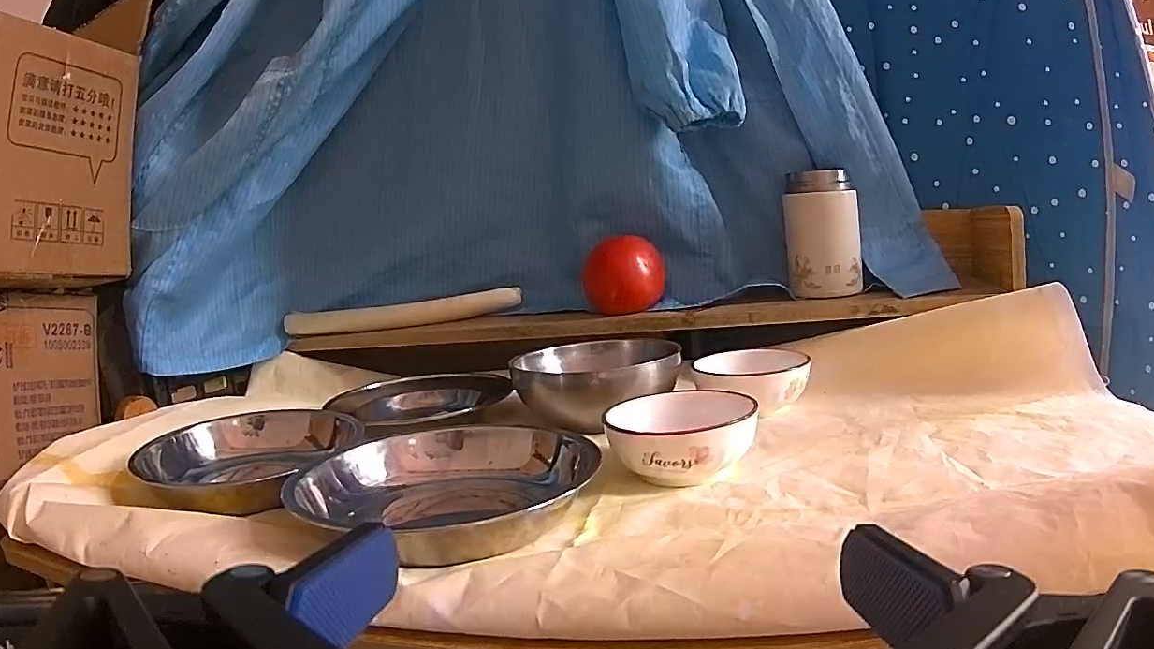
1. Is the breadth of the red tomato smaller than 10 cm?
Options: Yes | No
Yes
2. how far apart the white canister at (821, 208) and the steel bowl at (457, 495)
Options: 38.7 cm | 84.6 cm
38.7 cm
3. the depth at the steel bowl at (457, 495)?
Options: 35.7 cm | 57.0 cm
35.7 cm
